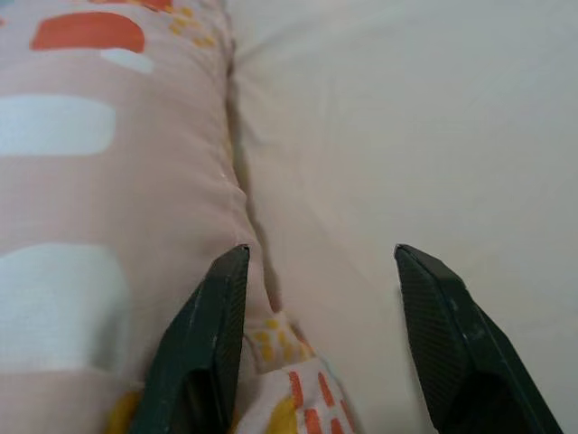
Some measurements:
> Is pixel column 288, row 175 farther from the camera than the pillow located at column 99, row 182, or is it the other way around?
pixel column 288, row 175
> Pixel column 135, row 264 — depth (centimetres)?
9
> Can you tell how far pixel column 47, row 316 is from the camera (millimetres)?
76
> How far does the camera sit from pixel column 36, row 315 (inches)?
3
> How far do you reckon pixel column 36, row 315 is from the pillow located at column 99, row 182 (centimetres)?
4
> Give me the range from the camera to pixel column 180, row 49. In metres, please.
0.20
